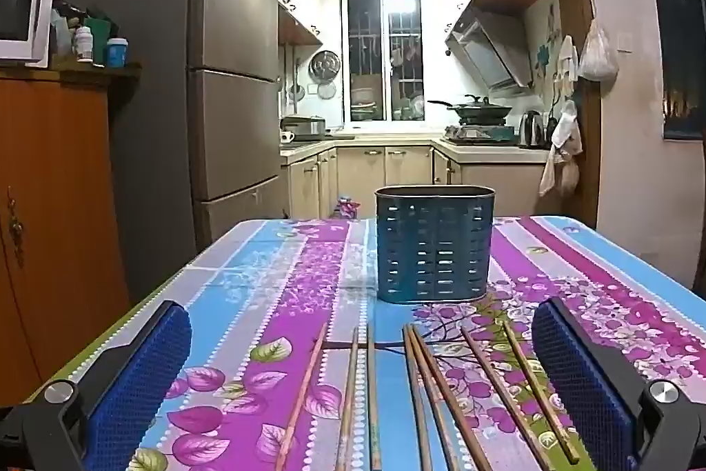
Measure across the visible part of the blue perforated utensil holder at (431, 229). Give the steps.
Actual size ≈ 14.2 cm
Opposite edges: (377, 244), (489, 244)
Size in the image = 489 − 377 = 112 px
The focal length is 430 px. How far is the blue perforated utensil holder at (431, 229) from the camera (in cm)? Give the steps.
Depth = focal length × actual size / size in the image = 430 × 14.2 / 112 = 54.5 cm
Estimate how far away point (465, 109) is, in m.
2.543
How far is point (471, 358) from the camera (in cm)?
38.7
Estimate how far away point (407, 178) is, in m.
3.396
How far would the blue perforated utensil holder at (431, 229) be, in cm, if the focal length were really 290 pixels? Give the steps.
Depth = focal length × actual size / size in the image = 290 × 14.2 / 112 = 36.8 cm
